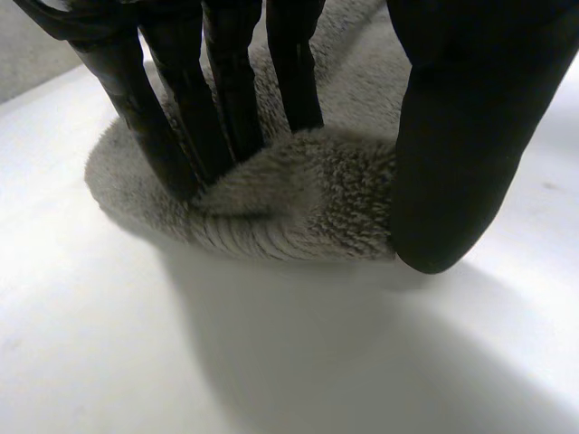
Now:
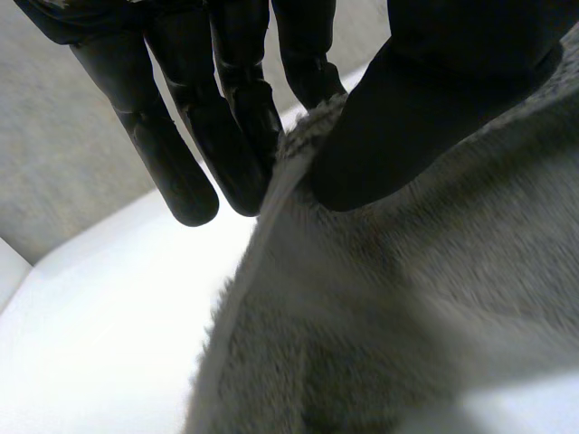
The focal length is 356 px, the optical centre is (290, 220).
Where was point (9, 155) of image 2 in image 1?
out of view
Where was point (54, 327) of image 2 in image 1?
out of view
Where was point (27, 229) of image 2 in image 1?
out of view
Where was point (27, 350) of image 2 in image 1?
out of view
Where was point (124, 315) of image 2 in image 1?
out of view
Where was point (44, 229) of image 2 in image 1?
out of view
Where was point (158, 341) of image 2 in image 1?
out of view
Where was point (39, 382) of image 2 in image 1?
out of view
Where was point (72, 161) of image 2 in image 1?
out of view
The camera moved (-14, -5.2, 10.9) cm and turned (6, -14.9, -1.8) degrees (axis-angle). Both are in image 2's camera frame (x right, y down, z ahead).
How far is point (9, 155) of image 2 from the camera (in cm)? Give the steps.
Match in image 1: out of view, so can't triangulate
Depth by eye ≈ 54.9 cm
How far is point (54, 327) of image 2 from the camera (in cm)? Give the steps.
Match in image 1: out of view, so can't triangulate
Depth by eye ≈ 34.5 cm
